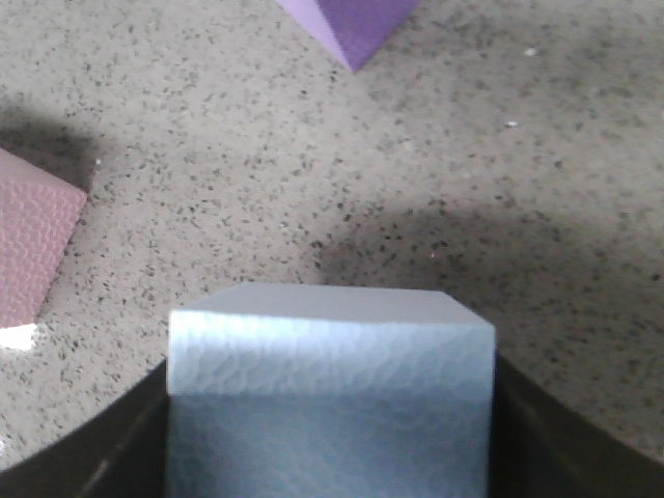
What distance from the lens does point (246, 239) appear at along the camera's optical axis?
0.19 meters

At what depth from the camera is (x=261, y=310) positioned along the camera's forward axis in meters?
0.10

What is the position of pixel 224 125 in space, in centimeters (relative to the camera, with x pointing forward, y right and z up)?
(19.7, -4.0, 4.3)

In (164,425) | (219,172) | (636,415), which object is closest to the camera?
(164,425)

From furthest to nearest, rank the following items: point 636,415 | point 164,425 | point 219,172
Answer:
point 219,172, point 636,415, point 164,425

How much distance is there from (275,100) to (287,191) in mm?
35

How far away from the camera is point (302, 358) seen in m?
0.09

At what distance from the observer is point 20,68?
21.8cm

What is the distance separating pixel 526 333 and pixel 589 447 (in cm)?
10.2

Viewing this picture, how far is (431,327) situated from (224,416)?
0.04 m

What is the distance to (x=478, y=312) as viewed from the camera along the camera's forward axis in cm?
17.4

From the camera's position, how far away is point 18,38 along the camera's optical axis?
0.718 feet

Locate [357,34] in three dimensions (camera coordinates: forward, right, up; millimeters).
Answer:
(166, 9, 65)

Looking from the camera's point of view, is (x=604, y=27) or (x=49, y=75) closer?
(x=604, y=27)

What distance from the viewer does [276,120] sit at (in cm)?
19.3

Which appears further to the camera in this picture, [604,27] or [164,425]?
[604,27]

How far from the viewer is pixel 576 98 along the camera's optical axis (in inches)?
6.71

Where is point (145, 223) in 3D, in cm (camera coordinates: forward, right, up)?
(20.2, -7.2, 0.5)

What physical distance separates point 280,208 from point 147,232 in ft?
0.18

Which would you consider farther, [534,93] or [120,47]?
[120,47]

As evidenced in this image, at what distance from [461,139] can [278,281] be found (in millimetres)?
83

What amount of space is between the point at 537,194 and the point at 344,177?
0.07 metres

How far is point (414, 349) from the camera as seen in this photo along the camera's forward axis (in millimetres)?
91
